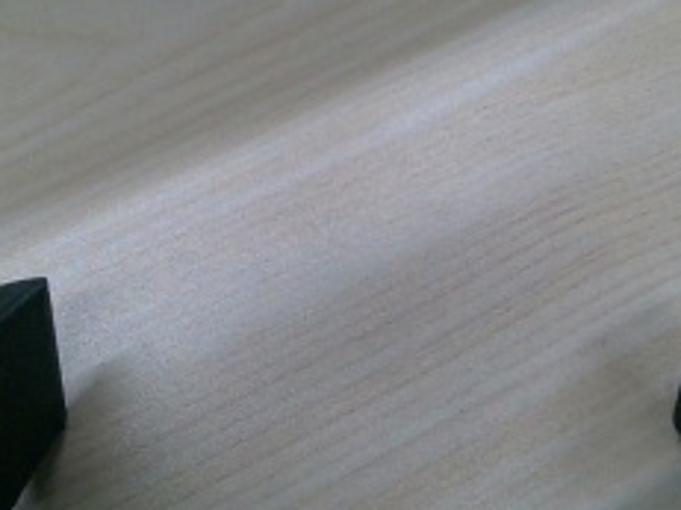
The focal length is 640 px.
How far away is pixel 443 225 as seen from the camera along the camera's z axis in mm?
156

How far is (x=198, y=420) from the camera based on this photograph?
132 mm

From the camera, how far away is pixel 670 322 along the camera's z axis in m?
0.147

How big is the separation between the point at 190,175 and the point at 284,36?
0.172 ft

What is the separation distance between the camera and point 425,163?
16.4 centimetres

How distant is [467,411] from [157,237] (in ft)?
0.267

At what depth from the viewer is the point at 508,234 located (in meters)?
0.156

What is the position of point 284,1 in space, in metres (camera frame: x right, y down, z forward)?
(-0.017, -0.075, 0.190)

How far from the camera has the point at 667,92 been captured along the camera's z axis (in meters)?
0.178

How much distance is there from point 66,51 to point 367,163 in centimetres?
9.2

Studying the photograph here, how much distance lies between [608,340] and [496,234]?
0.113 ft

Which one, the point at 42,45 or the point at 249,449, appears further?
the point at 42,45

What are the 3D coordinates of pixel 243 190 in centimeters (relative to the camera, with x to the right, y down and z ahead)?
(-2.4, -1.6, 15.9)

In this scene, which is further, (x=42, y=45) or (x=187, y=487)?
(x=42, y=45)

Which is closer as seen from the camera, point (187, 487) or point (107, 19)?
point (187, 487)

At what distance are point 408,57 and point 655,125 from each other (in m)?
0.068

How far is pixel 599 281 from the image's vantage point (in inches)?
5.93

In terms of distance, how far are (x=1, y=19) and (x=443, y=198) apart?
0.454ft

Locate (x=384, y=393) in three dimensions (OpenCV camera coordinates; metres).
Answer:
(0.009, 0.030, 0.136)

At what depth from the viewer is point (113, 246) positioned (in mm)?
150

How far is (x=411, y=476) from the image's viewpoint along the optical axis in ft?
0.422
